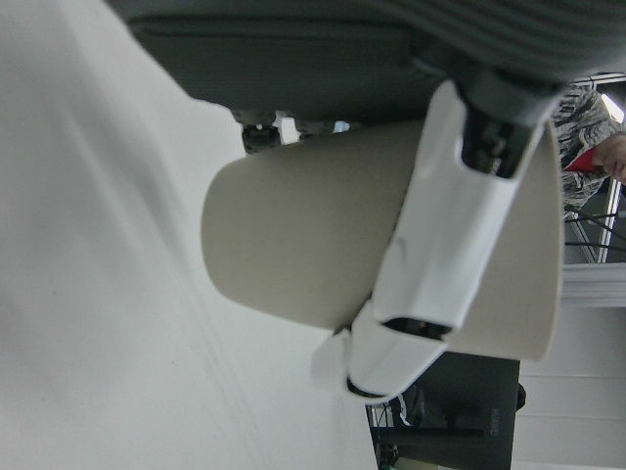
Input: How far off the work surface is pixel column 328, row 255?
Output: It's 0.146 m up.
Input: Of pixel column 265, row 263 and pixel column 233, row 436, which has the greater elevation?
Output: It's pixel column 265, row 263.
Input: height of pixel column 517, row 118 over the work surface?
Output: Its height is 0.185 m.
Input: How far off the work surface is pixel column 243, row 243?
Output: Its height is 0.119 m.
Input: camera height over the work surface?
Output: The camera is at 0.173 m.
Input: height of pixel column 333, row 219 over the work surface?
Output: It's 0.148 m up.
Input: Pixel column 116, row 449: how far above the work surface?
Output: It's 0.000 m up.
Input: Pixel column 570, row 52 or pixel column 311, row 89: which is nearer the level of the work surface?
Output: Pixel column 311, row 89 is lower.
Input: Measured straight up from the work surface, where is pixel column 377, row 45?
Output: Its height is 0.165 m.
